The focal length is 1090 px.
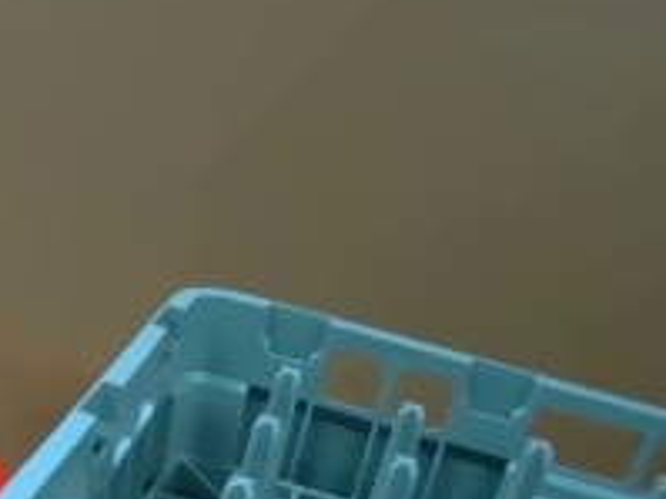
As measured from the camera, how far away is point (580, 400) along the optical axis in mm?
497

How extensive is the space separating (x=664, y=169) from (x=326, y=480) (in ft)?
0.792

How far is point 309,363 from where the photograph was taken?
0.507 metres

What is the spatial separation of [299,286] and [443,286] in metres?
0.080

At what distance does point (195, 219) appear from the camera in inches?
24.57

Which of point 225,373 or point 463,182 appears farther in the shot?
point 463,182

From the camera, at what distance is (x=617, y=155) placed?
1.959 ft

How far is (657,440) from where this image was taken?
1.631ft

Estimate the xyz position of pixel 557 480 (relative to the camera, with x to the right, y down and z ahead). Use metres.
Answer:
(0.100, 0.105, 0.502)

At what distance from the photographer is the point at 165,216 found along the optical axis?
0.625 m

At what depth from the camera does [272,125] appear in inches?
23.93

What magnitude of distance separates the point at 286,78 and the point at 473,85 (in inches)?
3.87

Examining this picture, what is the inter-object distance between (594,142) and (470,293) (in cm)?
10.1

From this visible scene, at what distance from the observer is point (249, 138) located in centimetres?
61.0

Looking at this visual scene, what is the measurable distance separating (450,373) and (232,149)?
0.629 ft

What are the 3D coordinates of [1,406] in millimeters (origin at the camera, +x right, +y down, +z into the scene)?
(-176, 83, 554)

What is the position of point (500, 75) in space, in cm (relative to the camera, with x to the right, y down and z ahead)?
(8.3, -8.8, 59.2)

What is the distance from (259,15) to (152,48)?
0.062 metres

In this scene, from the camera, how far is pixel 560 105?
593 mm
